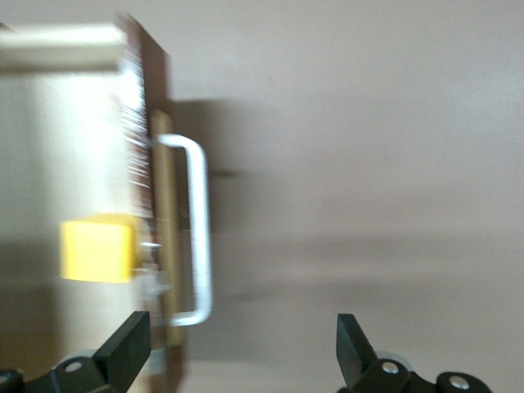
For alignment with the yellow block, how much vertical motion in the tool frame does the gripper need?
0.9 inches up.
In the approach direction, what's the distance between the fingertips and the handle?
4.2 inches.
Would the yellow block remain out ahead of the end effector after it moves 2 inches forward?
Yes.
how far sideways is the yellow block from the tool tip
4.5 inches to the left.
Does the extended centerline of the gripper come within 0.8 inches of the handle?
No.
